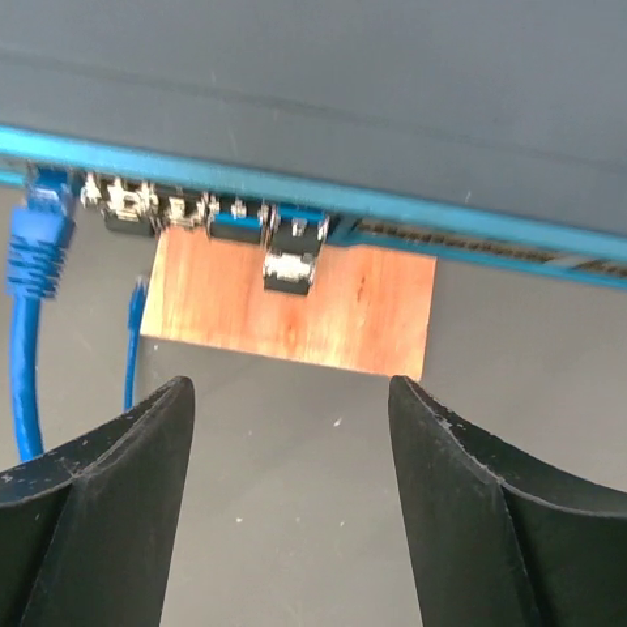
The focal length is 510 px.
Check whether the blue plug near x=43, y=216 sits less than 5 cm away from the jaw tips. Answer in JSON. -> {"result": false}
how much to nudge the hand left or right for the port near x=48, y=183
Give it in cm. Answer in JSON. Count right as positive. -> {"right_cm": -5.5}
